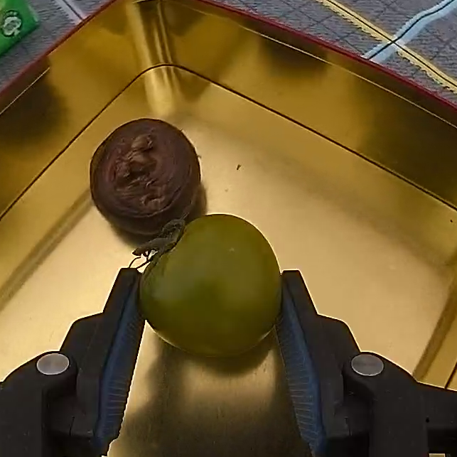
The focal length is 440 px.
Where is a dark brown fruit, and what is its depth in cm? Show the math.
Position in the image: (143, 170)
Edge pixels: (95, 204), (194, 149)
Size in the image = √((194 − 95)² + (204 − 149)²) = 113 px
Actual size ≈ 3.9 cm
Depth = focal length × actual size / size in the image = 440 × 3.9 / 113 = 15.2 cm
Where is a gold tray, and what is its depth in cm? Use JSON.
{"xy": [416, 225], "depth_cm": 15.0}
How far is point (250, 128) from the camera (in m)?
0.181
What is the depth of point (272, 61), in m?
0.159
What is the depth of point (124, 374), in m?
0.088
